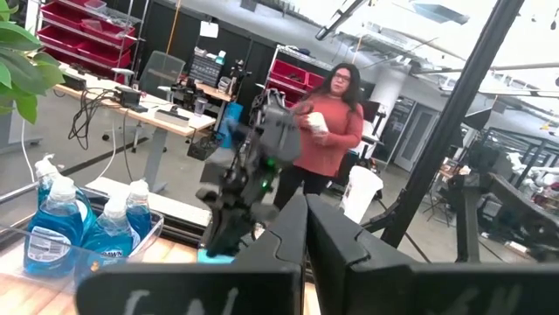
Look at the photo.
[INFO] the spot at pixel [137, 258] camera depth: 46.5cm.
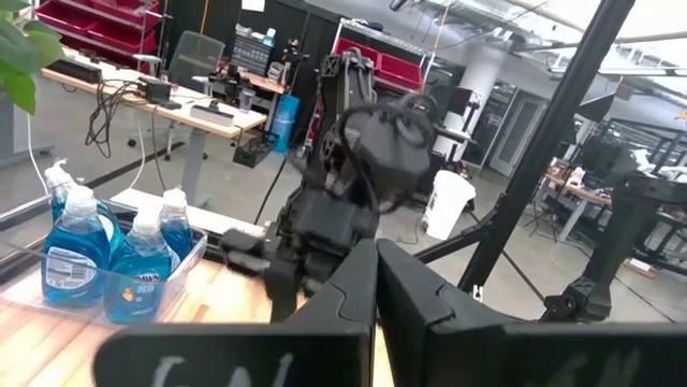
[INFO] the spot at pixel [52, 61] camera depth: 24.4cm.
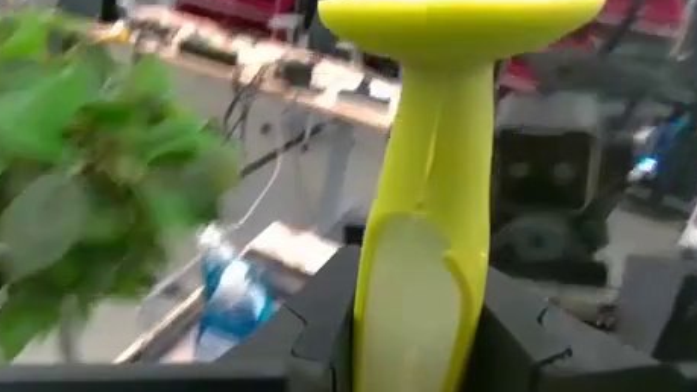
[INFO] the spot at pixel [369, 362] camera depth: 7.9cm.
